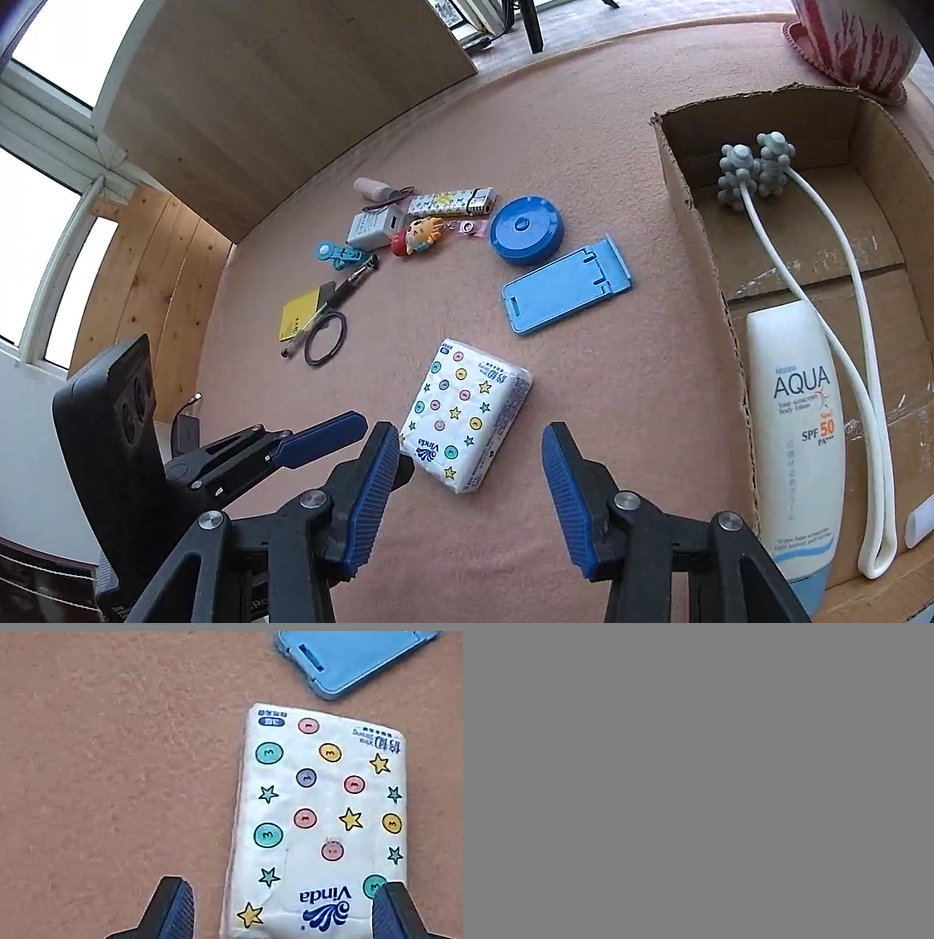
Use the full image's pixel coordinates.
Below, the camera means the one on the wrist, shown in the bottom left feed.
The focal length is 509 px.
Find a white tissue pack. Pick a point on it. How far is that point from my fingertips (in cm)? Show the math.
Where the fingertips would meet: pixel (280, 891), depth ≈ 13.1 cm
White tissue pack: pixel (322, 827), depth ≈ 14.3 cm
Forward = object depth - fingertip depth = 14.3 - 13.1 = 1.2 cm
Right of the fingertips ≈ 1.2 cm
Down from the fingertips ≈ -1.5 cm
Total distance = √(forward² + right² + down²) = √(1.2² + 1.2² + (-1.5)²) = 2.3 cm
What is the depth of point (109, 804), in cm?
15.9
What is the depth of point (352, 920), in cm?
13.5
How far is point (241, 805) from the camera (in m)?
0.14
